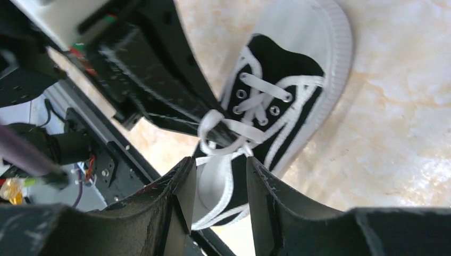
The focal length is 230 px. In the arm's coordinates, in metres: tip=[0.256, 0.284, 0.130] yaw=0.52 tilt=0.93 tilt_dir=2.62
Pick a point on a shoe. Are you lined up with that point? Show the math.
Shoe: pixel (285, 84)
Spot straight below the gripper: (263, 146)
Error right in the picture ≈ 0.017 m
Error up in the picture ≈ 0.055 m
Picture right, in the arm's axes = (cos(yaw), sin(yaw)) = (cos(0.52), sin(0.52)) = (0.868, 0.497)
Picture up, in the arm's axes = (-sin(yaw), cos(yaw)) = (-0.497, 0.868)
Move = error right × picture right + error up × picture up = 0.017 × (0.868, 0.497) + 0.055 × (-0.497, 0.868) = (-0.013, 0.056) m
Target = tip + move = (0.256, 0.284) + (-0.013, 0.056) = (0.243, 0.340) m
Distance to move = √((-0.013)² + 0.056²) = 0.057 m
Lined up (within 0.02 m)? 0.057 ≥ 0.02, so no
